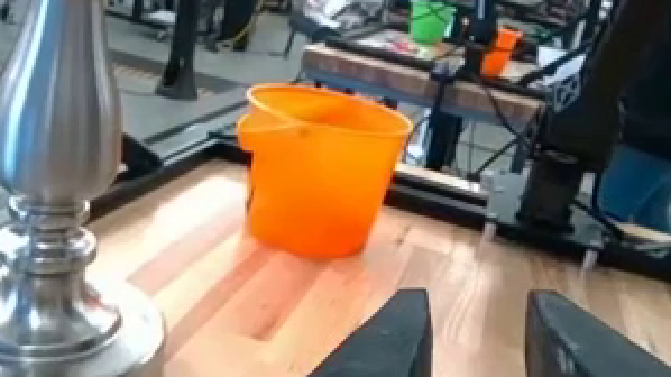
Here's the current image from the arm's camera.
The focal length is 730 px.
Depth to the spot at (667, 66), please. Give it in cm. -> roughly 61.7 centimeters
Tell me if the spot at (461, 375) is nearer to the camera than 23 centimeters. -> no
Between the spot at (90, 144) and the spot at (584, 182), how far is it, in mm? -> roughly 604 millimeters
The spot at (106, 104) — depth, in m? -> roughly 0.358 meters
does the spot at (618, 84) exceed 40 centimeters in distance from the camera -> yes
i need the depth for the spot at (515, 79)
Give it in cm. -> roughly 207.1 centimeters
